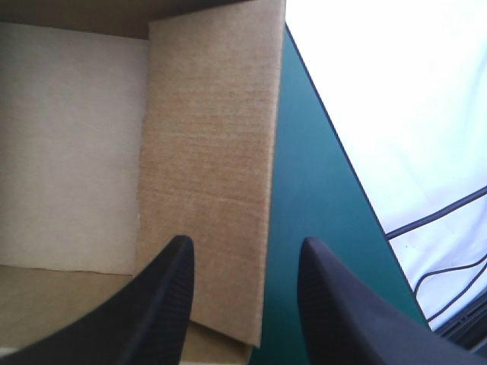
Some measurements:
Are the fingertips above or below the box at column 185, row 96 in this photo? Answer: In the photo, the fingertips are below the box at column 185, row 96.
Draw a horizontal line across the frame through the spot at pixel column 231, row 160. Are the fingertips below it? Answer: Yes.
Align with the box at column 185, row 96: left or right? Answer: Left, as far as I can tell.
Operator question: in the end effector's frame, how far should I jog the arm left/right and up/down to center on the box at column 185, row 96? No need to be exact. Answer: You'd move 4 centimetres left and 3 centimetres up.
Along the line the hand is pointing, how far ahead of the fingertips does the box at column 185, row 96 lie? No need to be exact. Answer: The box at column 185, row 96 is 13 centimetres ahead.
